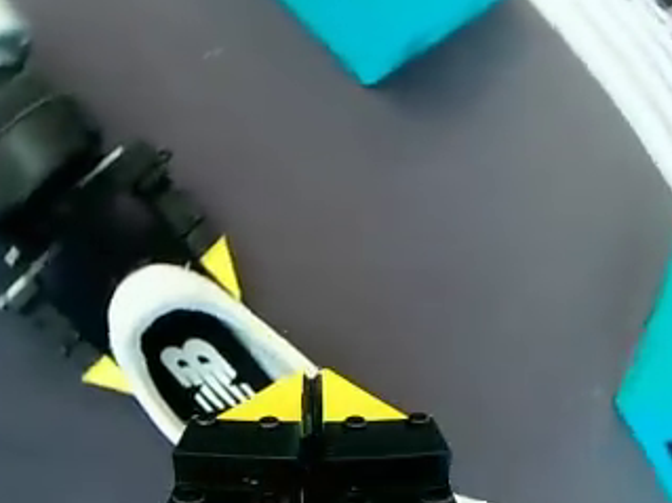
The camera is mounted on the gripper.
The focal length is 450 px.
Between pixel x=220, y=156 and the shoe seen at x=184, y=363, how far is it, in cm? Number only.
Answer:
15.4
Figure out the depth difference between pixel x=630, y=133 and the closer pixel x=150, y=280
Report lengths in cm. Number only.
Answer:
32.3
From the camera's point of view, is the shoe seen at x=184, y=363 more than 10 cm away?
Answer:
yes
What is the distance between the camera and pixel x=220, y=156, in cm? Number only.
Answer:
31.3
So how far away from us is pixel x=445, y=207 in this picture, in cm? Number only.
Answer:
36.7
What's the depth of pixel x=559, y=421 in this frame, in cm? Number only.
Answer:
36.4
